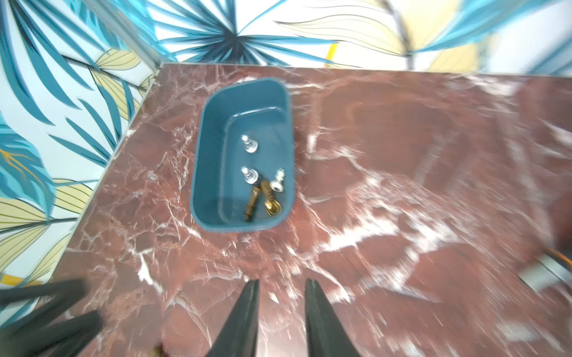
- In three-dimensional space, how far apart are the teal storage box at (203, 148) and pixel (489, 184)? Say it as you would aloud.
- seventeen inches
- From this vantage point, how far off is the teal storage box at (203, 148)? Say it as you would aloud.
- fourteen inches
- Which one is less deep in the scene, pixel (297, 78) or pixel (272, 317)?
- pixel (272, 317)
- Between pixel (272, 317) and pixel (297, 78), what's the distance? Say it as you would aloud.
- sixteen inches
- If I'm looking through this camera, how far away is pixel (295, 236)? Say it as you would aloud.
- thirteen inches
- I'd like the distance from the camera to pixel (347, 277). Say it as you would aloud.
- eleven inches
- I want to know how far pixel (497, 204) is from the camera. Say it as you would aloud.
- eleven inches
